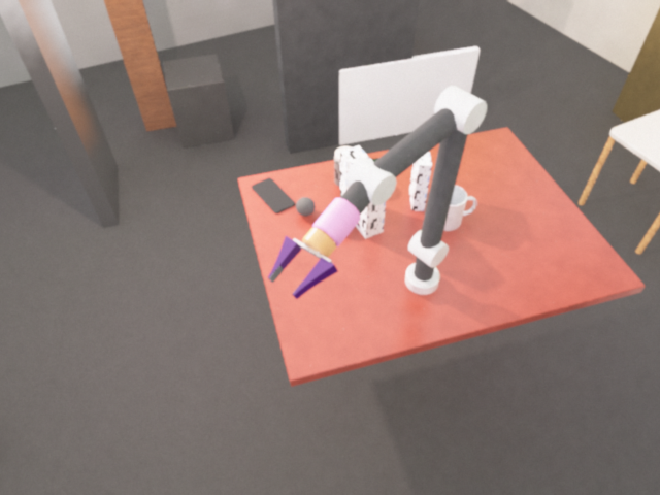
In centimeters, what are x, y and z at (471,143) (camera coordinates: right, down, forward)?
(47.7, -34.8, 174.0)

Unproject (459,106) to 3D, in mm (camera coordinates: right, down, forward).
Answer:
(236, -256, 943)

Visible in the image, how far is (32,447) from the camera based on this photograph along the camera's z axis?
6.273ft

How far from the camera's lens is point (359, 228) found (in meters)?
1.471

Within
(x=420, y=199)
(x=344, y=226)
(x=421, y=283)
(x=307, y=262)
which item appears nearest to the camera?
(x=344, y=226)

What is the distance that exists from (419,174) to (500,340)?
107.3cm

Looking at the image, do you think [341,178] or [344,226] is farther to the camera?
[341,178]

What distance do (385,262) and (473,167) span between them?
0.502m

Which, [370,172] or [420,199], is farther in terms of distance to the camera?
[420,199]

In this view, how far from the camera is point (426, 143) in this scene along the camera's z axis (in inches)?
37.63

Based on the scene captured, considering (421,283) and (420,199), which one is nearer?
(421,283)

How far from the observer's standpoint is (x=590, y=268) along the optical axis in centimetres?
137.8

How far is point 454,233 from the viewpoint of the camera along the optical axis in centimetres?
146.8

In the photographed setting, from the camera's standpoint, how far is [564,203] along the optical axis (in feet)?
5.066

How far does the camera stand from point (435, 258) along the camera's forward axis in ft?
4.024

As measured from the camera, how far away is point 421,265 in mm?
1272

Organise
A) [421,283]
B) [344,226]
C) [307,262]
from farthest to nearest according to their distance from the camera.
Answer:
[307,262] > [421,283] > [344,226]

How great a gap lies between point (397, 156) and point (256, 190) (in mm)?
720

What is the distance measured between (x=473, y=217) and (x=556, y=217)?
240 mm

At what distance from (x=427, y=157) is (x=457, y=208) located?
0.536ft

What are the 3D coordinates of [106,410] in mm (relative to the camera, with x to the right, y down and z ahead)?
(-855, 626, 2001)

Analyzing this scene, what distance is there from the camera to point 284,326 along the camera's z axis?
4.163 ft

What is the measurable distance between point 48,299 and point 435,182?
1.989 metres
